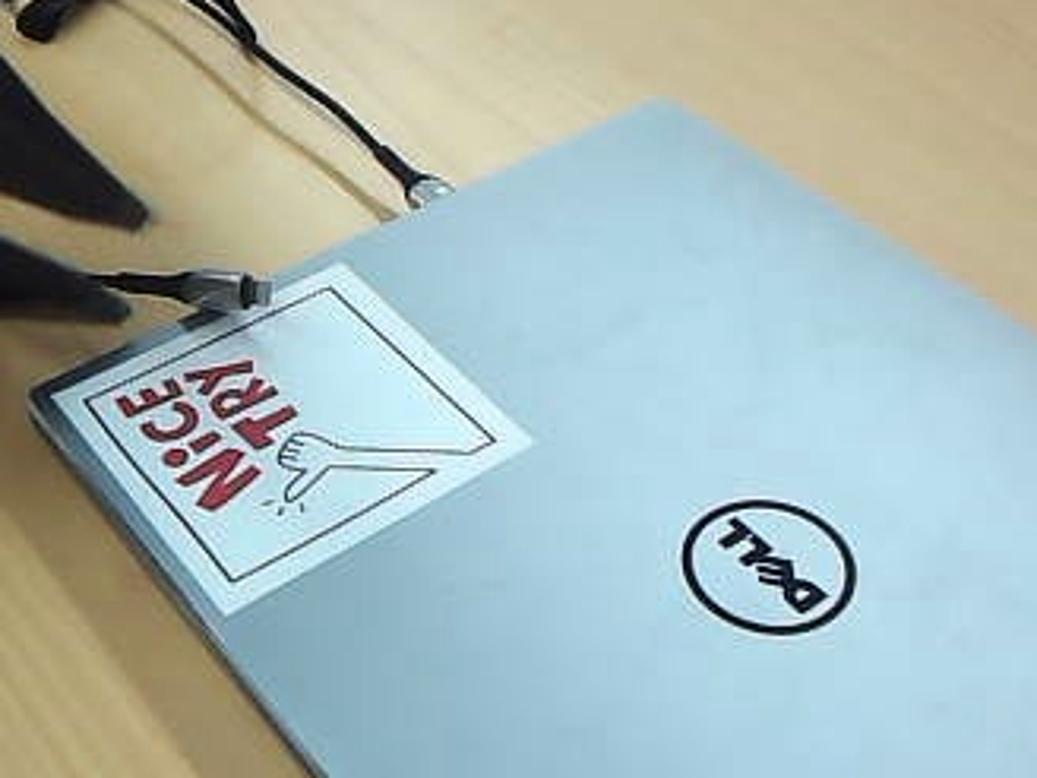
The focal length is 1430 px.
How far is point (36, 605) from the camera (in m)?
0.352
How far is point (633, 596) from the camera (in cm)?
32.9
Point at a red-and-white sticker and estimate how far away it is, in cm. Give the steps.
Location: (289, 428)
Edges: (137, 506), (426, 344)
Size in the image = √((426 - 137)² + (506 - 344)²) = 331 px
Actual size ≈ 8.9 cm
Depth = focal length · actual size / size in the image = 1430 · 8.9 / 331 = 38.5 cm
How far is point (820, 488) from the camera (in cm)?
35.1
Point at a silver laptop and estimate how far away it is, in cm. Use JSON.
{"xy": [893, 760], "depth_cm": 30.0}
